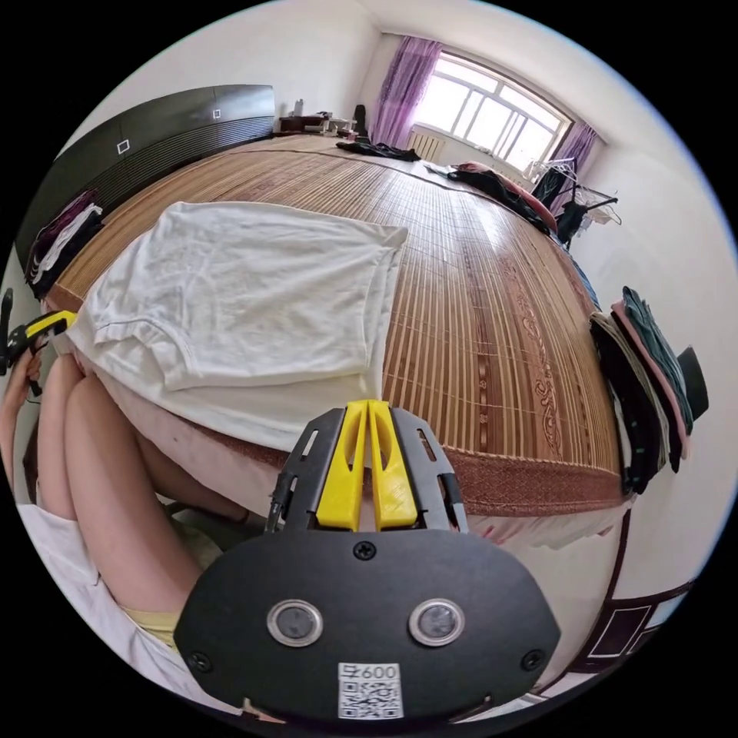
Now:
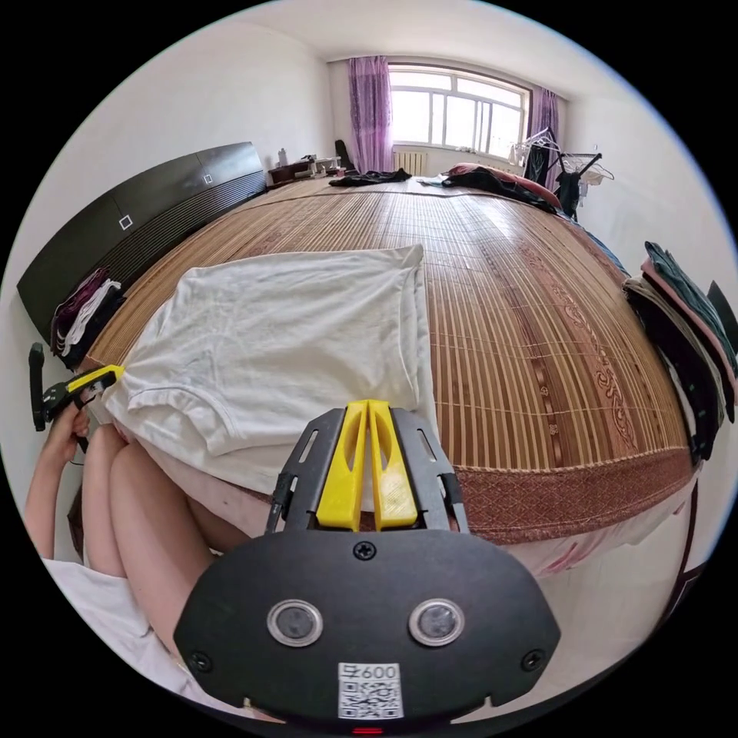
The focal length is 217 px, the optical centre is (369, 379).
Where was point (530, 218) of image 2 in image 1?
[521, 232]
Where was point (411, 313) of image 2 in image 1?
[380, 289]
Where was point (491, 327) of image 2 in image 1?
[449, 318]
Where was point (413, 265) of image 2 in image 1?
[395, 246]
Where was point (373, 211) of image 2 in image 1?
[371, 183]
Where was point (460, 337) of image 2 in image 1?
[419, 320]
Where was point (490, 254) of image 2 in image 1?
[469, 253]
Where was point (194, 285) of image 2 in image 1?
[177, 219]
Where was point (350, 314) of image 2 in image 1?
[323, 277]
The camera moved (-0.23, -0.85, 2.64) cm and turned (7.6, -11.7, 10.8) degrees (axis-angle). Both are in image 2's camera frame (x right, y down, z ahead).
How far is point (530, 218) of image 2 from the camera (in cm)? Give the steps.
Match in image 1: (521, 232)
Lens distortion: too large to triangulate
Estimated depth ≈ 62.0 cm
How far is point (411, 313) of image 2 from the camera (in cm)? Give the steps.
Match in image 1: (380, 289)
Lens distortion: small
Without the rotation = (380, 289) rotated by (-7.6, 11.7, -10.8) degrees = (409, 315)
Disparity in x = 409 - 411 = -2 px, too small to triangulate
Estimated depth ≈ 32.7 cm
